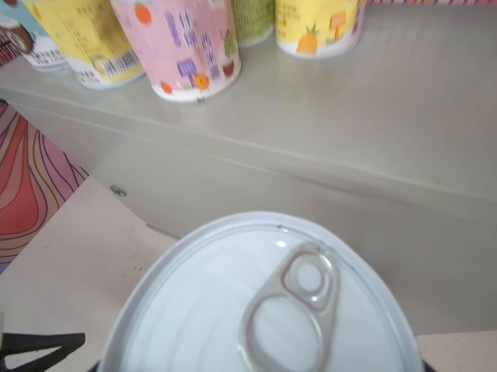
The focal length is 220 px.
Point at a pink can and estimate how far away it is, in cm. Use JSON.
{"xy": [176, 18], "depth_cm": 12.3}
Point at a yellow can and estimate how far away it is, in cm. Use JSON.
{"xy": [70, 8], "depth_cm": 14.4}
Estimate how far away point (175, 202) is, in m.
0.286
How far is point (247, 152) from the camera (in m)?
0.140
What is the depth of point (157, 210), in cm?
35.5
